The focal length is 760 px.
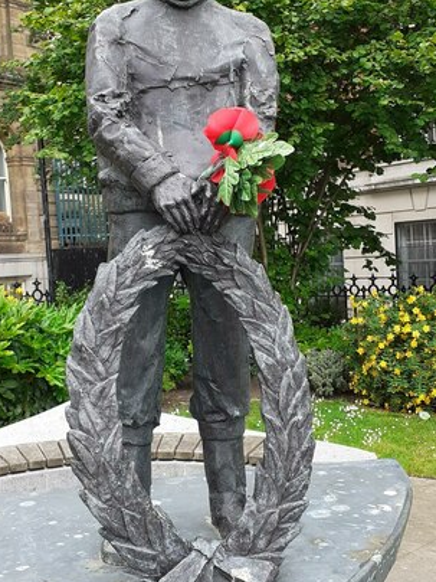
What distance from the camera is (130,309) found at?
2572mm

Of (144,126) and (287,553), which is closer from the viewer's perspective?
(287,553)

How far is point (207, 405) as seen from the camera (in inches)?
122

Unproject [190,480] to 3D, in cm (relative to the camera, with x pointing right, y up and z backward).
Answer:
(-14, -95, -378)

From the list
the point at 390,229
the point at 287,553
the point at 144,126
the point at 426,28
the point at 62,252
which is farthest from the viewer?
the point at 390,229

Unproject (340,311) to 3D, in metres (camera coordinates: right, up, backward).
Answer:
(2.02, -0.35, -12.62)

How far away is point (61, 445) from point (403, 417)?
15.0ft

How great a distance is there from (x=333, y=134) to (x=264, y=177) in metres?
8.67

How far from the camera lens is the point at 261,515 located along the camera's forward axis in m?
2.44

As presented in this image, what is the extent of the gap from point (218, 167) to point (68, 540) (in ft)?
4.74

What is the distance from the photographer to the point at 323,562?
8.06ft

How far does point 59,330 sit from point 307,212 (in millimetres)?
5504

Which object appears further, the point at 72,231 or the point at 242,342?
the point at 72,231

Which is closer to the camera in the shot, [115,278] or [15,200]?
[115,278]

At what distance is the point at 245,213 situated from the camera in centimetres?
266

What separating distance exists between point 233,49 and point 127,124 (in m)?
0.57

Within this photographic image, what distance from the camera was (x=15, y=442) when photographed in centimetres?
573

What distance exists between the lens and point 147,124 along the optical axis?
119 inches

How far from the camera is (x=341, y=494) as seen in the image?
3.07 meters

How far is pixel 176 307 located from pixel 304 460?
8.73 m

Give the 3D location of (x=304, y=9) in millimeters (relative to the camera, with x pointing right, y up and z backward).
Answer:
(1072, 3503, -9521)

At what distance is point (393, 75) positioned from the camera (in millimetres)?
9733

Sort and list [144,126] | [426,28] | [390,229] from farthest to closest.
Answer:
[390,229] → [426,28] → [144,126]
